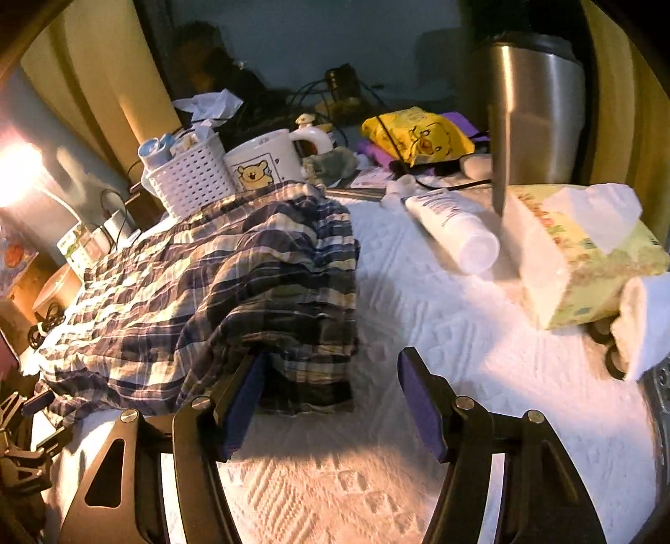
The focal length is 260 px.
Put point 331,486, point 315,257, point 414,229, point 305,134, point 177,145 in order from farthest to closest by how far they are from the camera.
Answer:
1. point 305,134
2. point 177,145
3. point 414,229
4. point 315,257
5. point 331,486

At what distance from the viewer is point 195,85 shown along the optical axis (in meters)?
0.270

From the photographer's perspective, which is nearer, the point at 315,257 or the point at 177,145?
the point at 315,257

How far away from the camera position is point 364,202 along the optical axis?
0.838ft

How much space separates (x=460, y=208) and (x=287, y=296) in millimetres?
133

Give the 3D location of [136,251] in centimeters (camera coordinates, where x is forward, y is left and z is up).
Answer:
(26.8, 26.3, 4.6)

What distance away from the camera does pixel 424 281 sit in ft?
0.541

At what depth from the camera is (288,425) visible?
12.3 cm

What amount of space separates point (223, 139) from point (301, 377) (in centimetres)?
39.7

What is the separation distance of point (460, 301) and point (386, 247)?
2.98 inches

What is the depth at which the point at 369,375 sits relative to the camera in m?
0.133

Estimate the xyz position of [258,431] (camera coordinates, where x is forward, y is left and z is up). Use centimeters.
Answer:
(12.3, 4.2, -8.2)

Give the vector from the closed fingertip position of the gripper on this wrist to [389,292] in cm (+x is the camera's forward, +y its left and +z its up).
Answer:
(3.9, -3.6, 3.2)

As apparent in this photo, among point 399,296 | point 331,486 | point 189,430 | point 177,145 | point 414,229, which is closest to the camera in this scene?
point 189,430

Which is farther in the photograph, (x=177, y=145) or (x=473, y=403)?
(x=177, y=145)

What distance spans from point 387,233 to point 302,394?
150 mm

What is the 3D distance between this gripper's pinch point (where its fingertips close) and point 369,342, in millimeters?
27

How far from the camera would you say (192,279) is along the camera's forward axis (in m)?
0.142

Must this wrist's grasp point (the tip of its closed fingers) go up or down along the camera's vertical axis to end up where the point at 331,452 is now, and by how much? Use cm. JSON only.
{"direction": "down", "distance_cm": 4.6}

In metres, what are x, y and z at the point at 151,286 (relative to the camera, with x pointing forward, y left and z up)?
(0.183, 0.158, -0.001)

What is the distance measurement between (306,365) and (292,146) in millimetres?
295

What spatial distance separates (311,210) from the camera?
165mm

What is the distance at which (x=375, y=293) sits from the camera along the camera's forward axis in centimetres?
17.0

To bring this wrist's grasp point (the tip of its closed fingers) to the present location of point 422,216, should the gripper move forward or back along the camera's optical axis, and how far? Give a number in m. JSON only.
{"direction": "forward", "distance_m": 0.063}

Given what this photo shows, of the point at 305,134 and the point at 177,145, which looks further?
the point at 305,134

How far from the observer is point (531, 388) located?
3.79 inches

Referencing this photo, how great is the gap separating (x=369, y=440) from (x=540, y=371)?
10.0 centimetres
